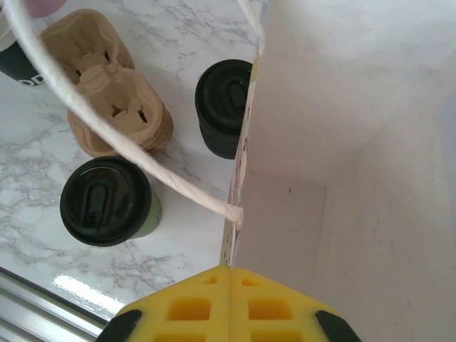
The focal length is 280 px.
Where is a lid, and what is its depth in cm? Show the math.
Position in the image: (107, 195)
Opposite edges: (67, 182), (144, 221)
Size in pixels = sqrt((144 - 67)**2 + (221 - 182)**2) = 86 px
True size ~ 8.4 cm
Distance = focal length * true size / size in pixels = 280 * 8.4 / 86 = 27.3 cm
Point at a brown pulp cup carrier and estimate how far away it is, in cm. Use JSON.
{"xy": [119, 92], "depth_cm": 35.5}
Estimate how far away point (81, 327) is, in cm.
34.6
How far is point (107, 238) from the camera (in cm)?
25.6
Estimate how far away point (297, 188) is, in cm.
37.0
